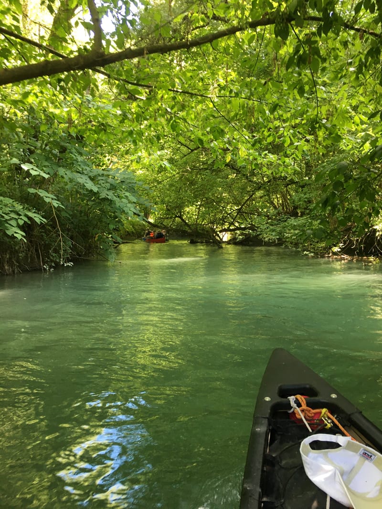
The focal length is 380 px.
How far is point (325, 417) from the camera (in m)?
2.324
